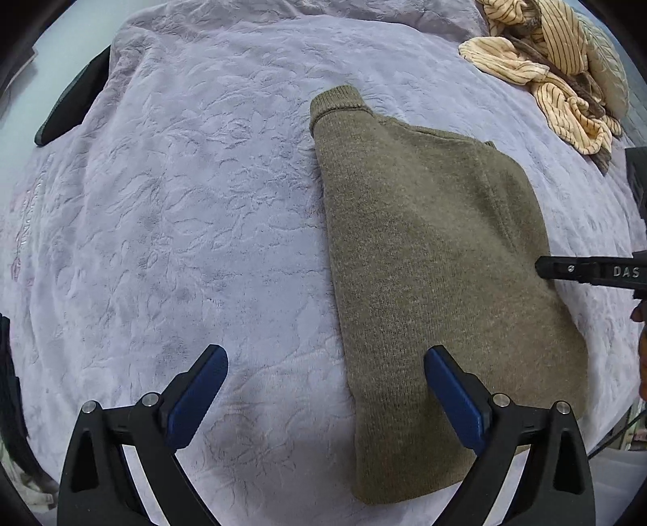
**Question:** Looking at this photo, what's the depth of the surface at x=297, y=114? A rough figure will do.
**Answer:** approximately 20 cm

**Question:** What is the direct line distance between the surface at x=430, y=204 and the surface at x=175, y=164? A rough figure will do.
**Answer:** approximately 22 cm

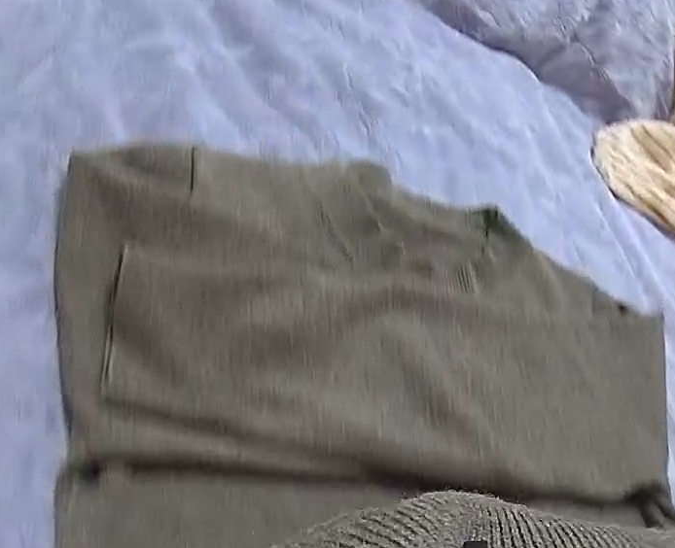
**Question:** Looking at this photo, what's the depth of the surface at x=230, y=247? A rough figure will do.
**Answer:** approximately 31 cm

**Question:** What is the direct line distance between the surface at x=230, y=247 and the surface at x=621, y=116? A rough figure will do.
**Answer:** approximately 61 cm

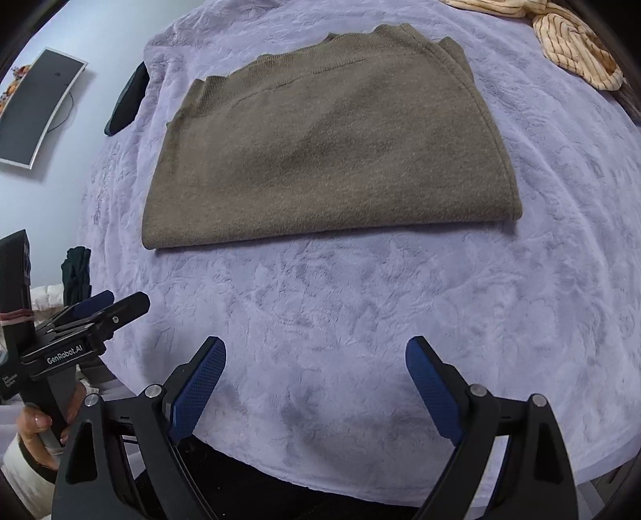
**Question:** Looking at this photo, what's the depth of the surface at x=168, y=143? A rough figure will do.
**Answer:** approximately 27 cm

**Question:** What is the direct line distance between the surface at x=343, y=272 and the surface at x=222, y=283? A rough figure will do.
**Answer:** approximately 13 cm

